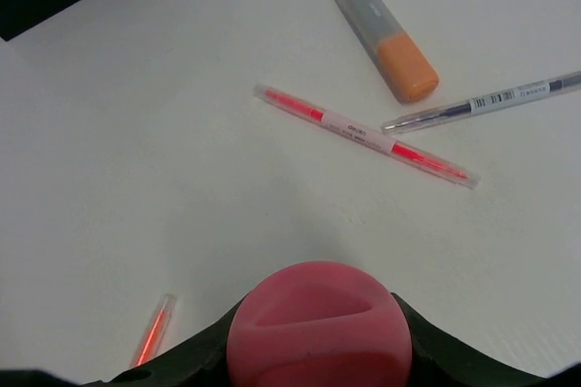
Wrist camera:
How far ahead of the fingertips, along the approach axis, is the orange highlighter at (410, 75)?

15.0 cm

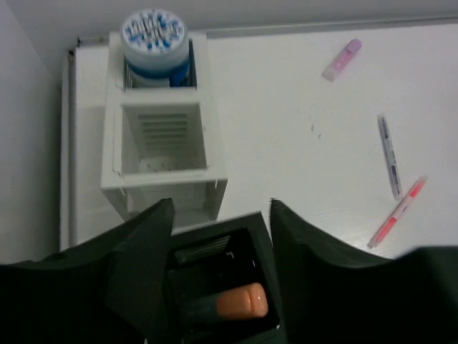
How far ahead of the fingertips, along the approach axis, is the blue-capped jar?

18.0 cm

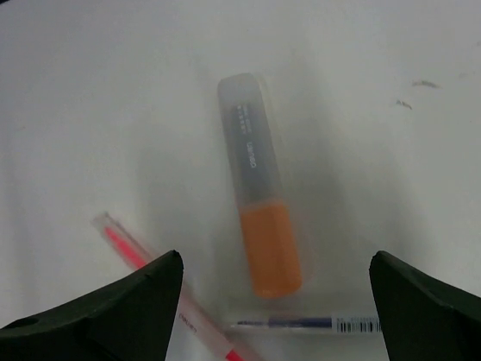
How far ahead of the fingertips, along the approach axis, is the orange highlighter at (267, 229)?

1.7 cm

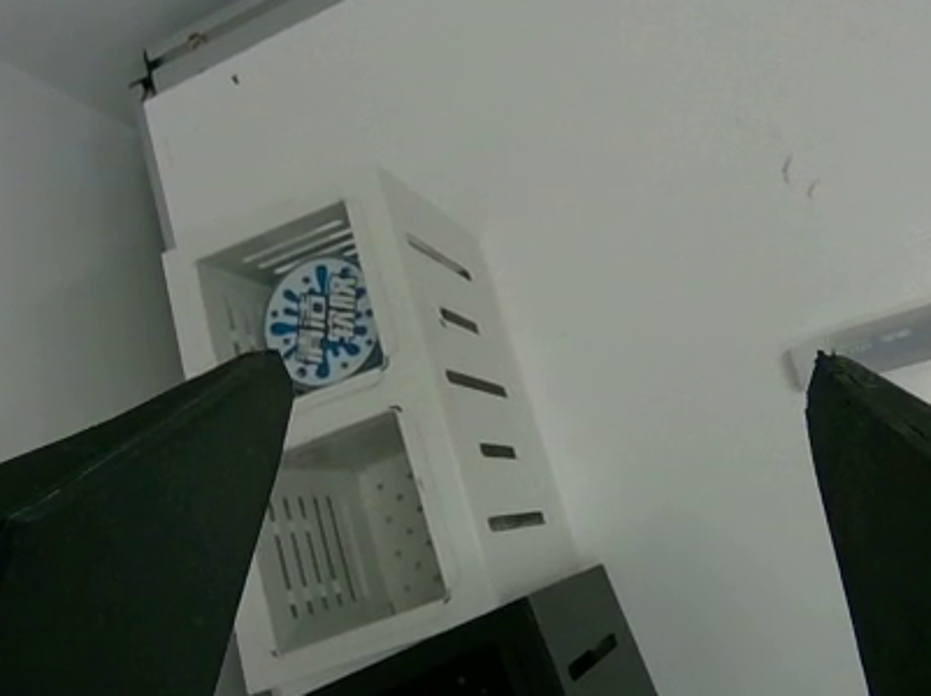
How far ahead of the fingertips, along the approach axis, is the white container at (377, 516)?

11.6 cm

